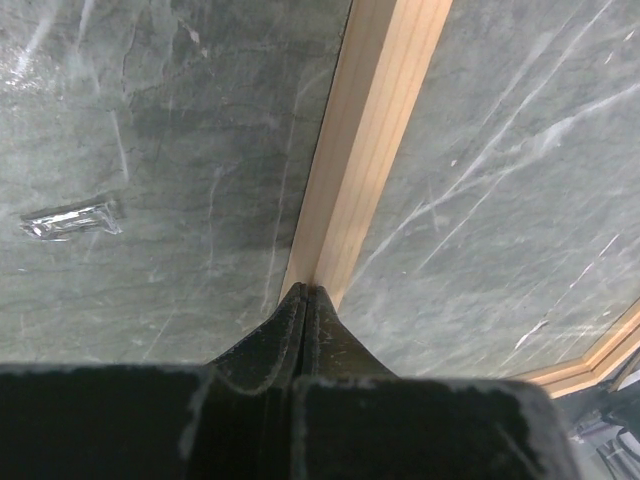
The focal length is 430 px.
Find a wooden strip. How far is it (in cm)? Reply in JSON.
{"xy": [393, 30], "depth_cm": 10.8}
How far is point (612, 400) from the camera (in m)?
0.543
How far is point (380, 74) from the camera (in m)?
0.112
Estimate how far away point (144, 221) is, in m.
0.131
